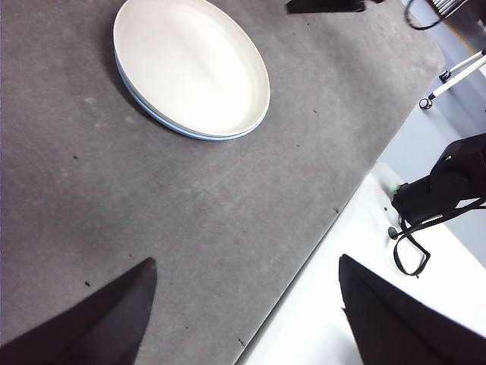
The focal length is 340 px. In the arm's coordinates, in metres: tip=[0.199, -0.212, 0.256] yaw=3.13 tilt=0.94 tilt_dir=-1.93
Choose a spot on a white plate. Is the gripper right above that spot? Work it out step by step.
White plate: pixel (193, 66)
Spot straight below the gripper: (142, 332)
Error right in the picture ~ 0.018 m
Error up in the picture ~ 0.318 m
Picture right, in the arm's axes = (cos(yaw), sin(yaw)) = (cos(3.13), sin(3.13)) = (-1.000, 0.012)
Picture up, in the arm's axes = (-sin(yaw), cos(yaw)) = (-0.012, -1.000)
Move = error right * picture right + error up * picture up = 0.018 * (-1.000, 0.012) + 0.318 * (-0.012, -1.000) = (-0.022, -0.318) m
Target = tip + move = (0.199, -0.212) + (-0.022, -0.318) = (0.177, -0.530) m
Length of the move = sqrt((-0.022)**2 + (-0.318)**2) = 0.319 m
Lined up (within 0.02 m)? 0.319 >= 0.02, so no
